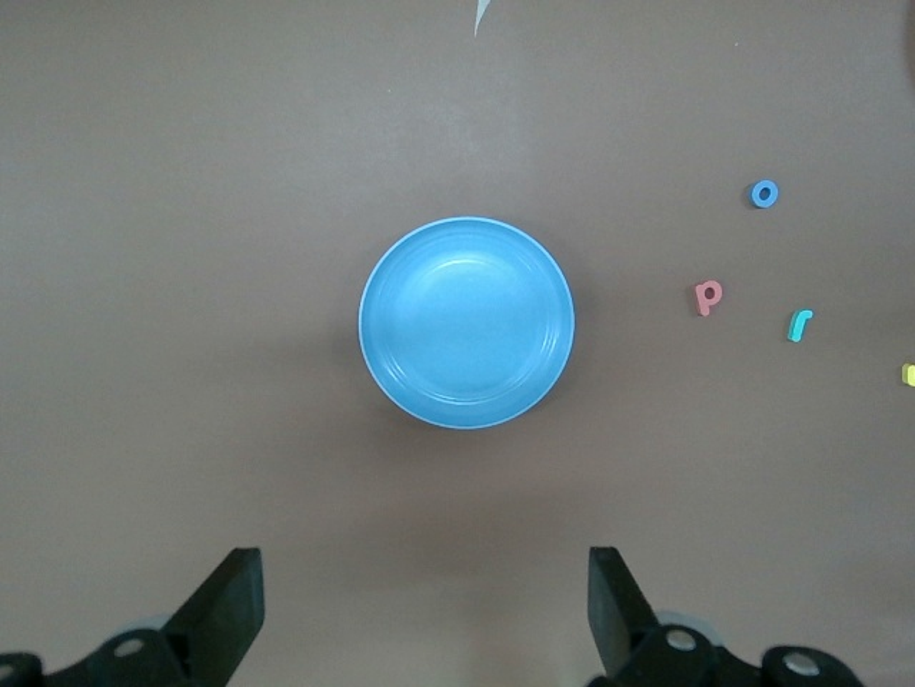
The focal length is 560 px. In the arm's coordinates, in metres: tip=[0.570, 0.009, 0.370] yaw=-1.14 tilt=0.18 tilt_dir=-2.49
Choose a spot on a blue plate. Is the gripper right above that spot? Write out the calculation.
Blue plate: at (465, 311)
Going straight down, the gripper lands at: (434, 314)
Error right in the picture ≈ 0.029 m
Error up in the picture ≈ 0.002 m
Picture right, in the arm's axes = (cos(yaw), sin(yaw)) = (cos(-1.14), sin(-1.14)) = (0.418, -0.909)
Picture up, in the arm's axes = (-sin(yaw), cos(yaw)) = (0.909, 0.418)
Move = error right × picture right + error up × picture up = 0.029 × (0.418, -0.909) + 0.002 × (0.909, 0.418) = (0.014, -0.026) m
Target = tip + move = (0.570, 0.009) + (0.014, -0.026) = (0.584, -0.017) m
Length of the move = √(0.014² + (-0.026)²) = 0.030 m
Lined up (within 0.02 m)? 0.030 ≥ 0.02, so no
